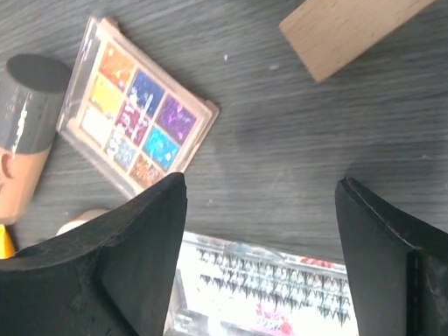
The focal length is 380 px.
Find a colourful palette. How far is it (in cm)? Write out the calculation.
Location: (136, 113)
Edge pixels: (73, 70), (187, 165)
Apparent span = √((187 − 73)² + (165 − 70)²) = 148 px
Physical span ≈ 7.3 cm
Depth = focal length × physical span / apparent span = 380 × 7.3 / 148 = 18.7 cm
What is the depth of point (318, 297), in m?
0.174
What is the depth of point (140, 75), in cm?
17.1
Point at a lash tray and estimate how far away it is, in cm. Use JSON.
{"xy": [269, 292], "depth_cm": 18.7}
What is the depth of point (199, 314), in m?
0.216
